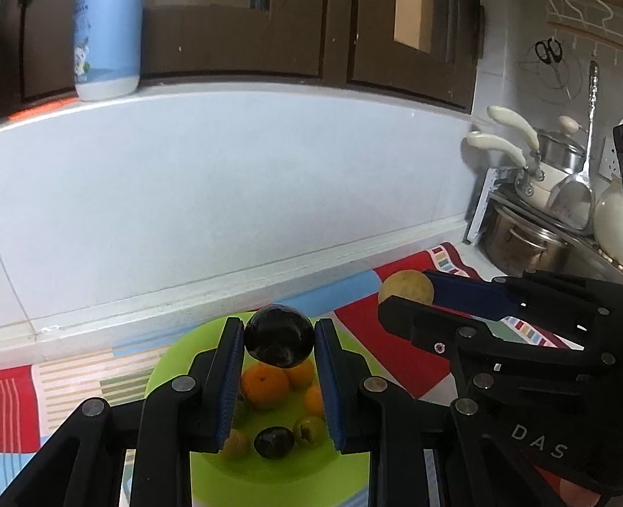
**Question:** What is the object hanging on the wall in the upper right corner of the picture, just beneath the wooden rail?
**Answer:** It is a pair of scissors with dark handles.

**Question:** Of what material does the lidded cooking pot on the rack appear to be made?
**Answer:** The pot appears to be made of metal.

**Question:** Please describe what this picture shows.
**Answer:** A black gripper holds a dark round fruit above a green plate of assorted fruit on a colourful patterned cloth, with cookware to the right and brown cabinets above a white wall.

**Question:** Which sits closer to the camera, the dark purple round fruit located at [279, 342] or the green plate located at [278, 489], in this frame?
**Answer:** The dark purple round fruit.

